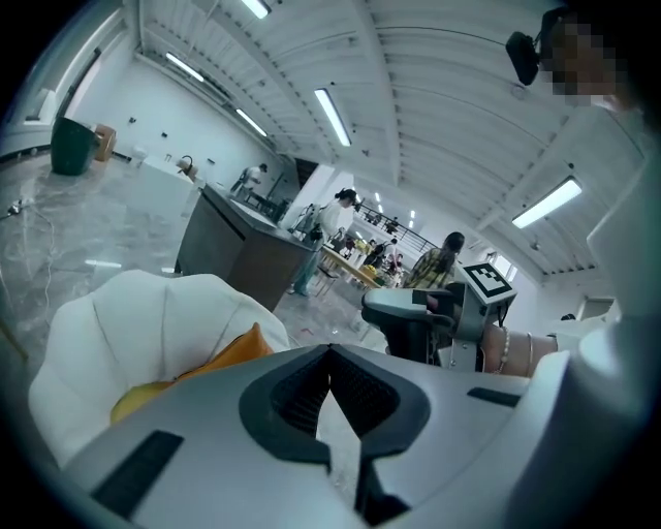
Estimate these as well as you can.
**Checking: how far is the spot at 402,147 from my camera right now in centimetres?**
Around 219 centimeters.

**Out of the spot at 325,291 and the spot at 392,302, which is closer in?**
The spot at 392,302.

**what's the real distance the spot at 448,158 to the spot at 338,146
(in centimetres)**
Around 259 centimeters.

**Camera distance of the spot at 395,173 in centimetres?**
Around 274 centimeters.

